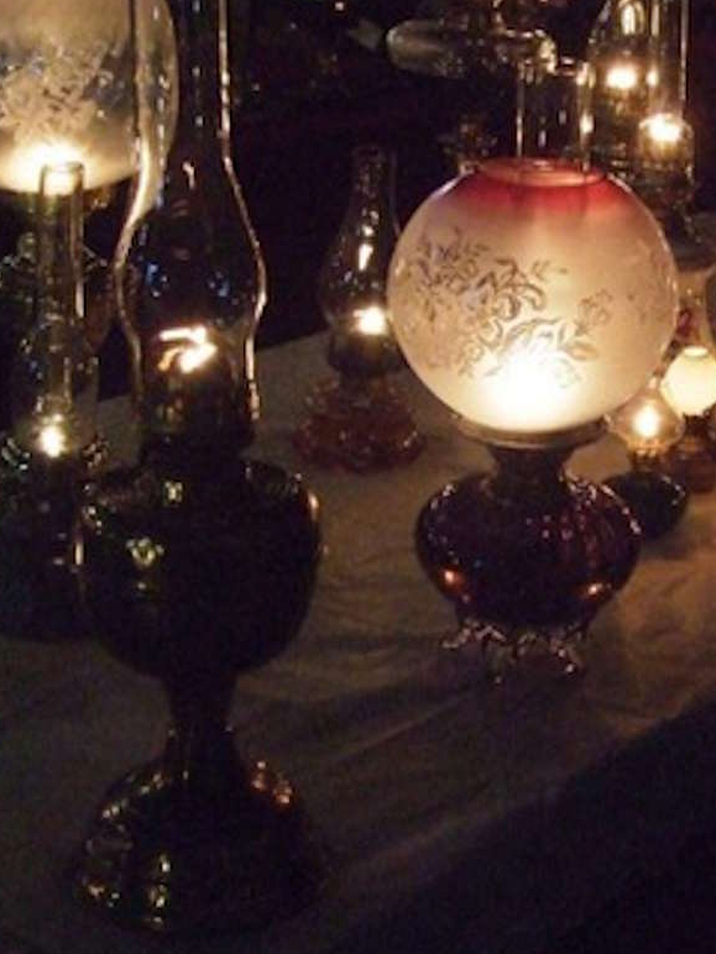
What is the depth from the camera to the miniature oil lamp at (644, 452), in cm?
159.0
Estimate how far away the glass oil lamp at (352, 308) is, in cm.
164.2
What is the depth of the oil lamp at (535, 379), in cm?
126.6
